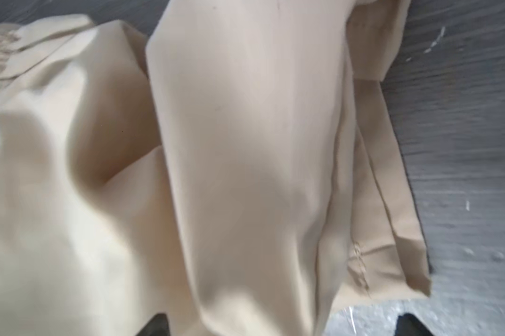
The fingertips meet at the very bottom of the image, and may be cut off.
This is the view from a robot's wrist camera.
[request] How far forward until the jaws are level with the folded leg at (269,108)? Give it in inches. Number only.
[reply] 2.0
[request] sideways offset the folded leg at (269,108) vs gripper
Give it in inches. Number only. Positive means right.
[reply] -0.3
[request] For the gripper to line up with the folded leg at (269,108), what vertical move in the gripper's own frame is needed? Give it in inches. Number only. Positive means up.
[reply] +1.8
